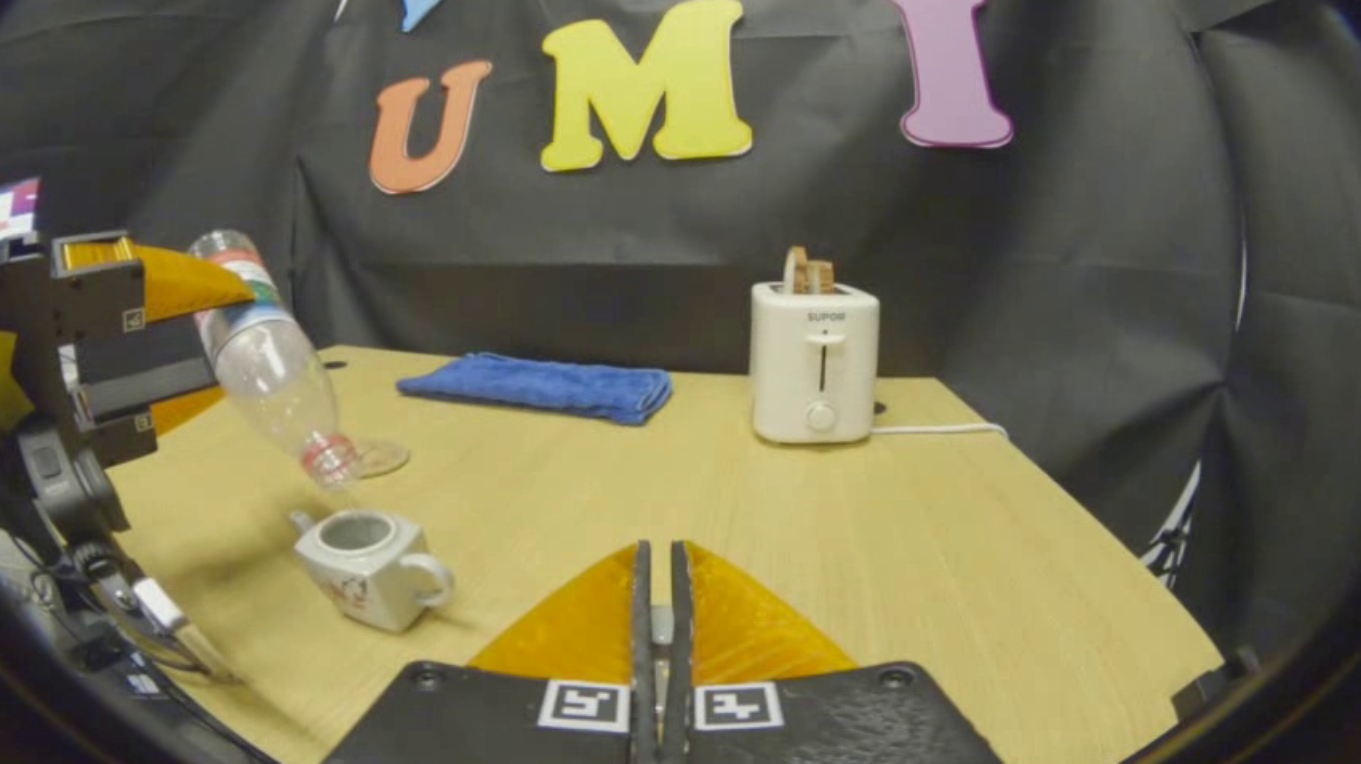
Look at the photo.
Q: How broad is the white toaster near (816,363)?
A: approximately 120mm
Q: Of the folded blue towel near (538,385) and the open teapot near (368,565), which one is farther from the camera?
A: the folded blue towel
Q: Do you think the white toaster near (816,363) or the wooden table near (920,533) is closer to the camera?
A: the wooden table
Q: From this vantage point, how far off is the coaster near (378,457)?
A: approximately 413mm
